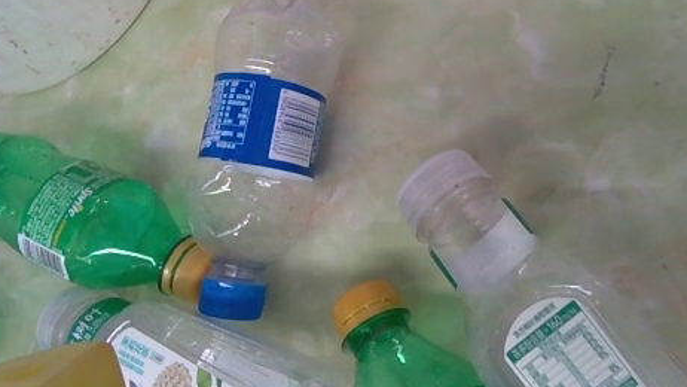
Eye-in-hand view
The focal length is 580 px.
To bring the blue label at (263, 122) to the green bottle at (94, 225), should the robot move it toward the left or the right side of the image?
left

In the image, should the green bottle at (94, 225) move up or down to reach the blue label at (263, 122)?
up

